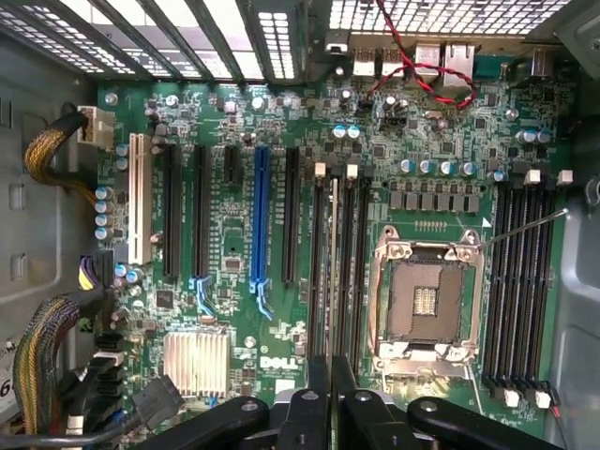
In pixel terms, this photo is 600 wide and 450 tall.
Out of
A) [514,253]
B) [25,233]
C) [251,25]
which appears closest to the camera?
[251,25]

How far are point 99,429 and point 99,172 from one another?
17.6 cm

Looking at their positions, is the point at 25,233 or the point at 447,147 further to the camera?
the point at 447,147

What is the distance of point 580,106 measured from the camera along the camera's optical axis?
0.239 metres

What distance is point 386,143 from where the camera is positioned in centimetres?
25.0

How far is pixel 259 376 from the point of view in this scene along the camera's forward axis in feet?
0.866

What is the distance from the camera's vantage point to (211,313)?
0.802ft

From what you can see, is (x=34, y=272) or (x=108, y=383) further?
(x=108, y=383)

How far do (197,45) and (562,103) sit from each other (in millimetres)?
236

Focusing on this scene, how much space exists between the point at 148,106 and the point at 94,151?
4.9 centimetres

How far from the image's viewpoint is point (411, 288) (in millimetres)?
255

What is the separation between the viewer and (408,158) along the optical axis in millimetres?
250

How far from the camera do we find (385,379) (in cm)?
26.0

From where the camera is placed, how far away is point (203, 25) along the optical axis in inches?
6.63

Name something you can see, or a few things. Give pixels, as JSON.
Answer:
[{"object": "ram", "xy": [334, 252]}]

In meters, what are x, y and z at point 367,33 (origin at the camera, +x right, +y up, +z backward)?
(0.039, 0.112, -0.209)

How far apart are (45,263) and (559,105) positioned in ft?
1.127

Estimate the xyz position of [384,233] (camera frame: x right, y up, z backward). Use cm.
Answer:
(5.9, -0.3, -25.3)
